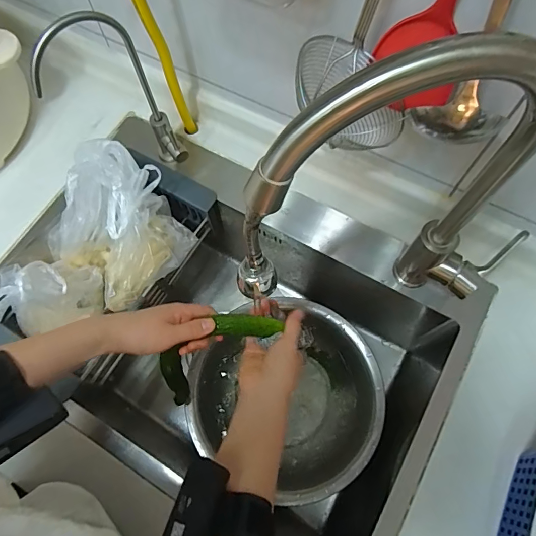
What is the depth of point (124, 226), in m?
0.51
